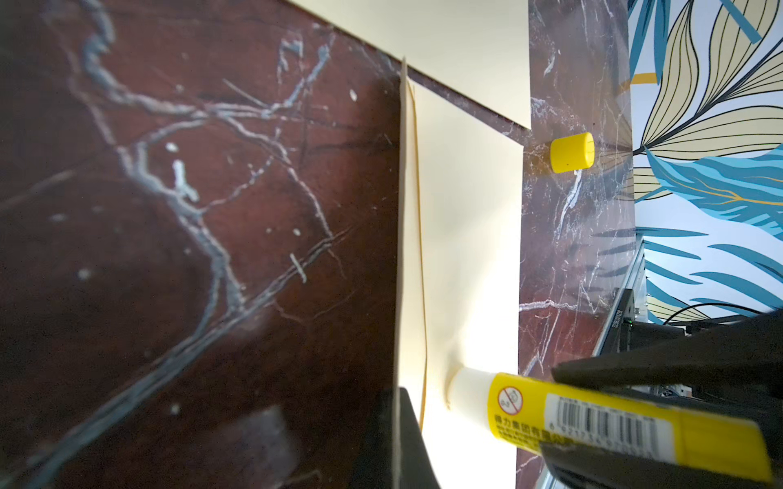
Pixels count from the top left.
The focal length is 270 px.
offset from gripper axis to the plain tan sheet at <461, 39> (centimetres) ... right: 3.5, up: 11.1
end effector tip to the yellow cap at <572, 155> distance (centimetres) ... 21.7
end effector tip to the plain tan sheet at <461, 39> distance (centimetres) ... 15.6
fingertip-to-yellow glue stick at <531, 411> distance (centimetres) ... 5.4
